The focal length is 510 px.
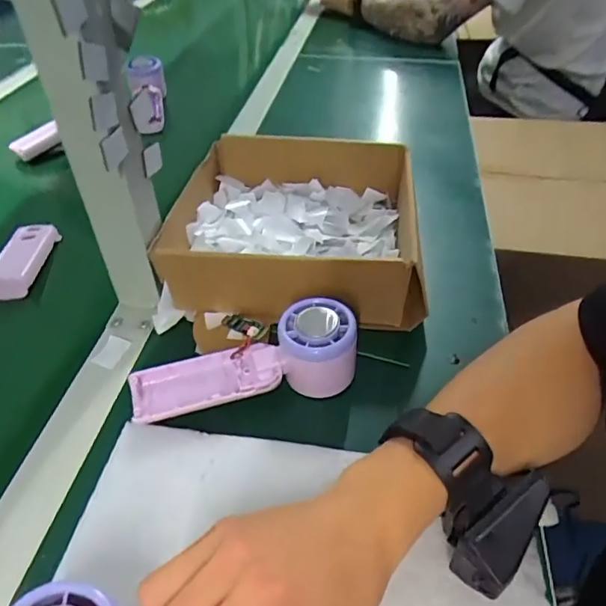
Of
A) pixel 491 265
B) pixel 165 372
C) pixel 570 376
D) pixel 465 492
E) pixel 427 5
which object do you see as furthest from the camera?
pixel 427 5

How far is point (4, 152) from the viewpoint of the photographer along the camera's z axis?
2.219ft

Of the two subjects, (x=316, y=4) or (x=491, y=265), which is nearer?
(x=491, y=265)

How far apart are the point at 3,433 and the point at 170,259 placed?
559 mm

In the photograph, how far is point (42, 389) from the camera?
782 mm

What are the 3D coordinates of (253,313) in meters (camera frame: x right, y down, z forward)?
(-0.042, 0.009, 0.439)

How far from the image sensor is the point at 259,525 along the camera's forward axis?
0.767ft

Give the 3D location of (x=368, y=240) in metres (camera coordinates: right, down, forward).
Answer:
(0.064, -0.061, 0.505)

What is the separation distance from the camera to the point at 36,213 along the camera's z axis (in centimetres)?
69.5

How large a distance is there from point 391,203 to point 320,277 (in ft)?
0.655

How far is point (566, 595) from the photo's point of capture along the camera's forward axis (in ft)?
1.439

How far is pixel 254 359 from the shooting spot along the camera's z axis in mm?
377

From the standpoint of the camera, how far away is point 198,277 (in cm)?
41.3

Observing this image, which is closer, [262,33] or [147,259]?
[147,259]

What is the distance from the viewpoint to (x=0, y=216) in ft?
2.269

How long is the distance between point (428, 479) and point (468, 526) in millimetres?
36

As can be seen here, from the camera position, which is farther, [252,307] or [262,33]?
[262,33]

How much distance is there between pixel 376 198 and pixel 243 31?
2.293m

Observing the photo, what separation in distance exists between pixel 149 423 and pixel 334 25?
121.6 cm

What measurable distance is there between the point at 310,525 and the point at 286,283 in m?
0.207

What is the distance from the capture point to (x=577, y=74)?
41.81 inches

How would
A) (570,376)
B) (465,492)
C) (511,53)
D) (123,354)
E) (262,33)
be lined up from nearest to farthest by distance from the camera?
(465,492), (570,376), (123,354), (511,53), (262,33)

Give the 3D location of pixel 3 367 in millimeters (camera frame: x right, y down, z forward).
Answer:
(-439, 95, 753)
